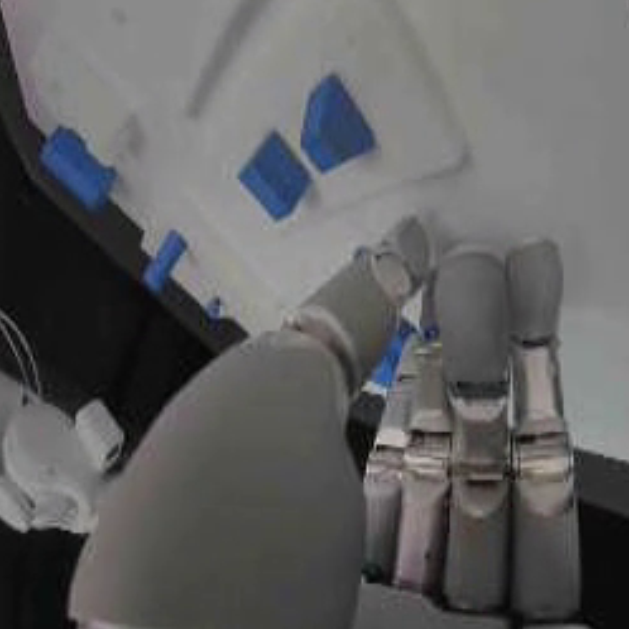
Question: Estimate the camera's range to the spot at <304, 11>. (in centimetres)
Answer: 8.7 cm.

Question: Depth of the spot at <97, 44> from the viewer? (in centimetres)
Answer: 13.3 cm.

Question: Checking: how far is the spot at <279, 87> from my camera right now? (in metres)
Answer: 0.104 m.

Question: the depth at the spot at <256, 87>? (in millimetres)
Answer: 109 mm.

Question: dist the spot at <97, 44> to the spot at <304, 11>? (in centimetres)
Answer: 11.9 cm.

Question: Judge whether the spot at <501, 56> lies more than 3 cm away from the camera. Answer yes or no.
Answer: Yes.

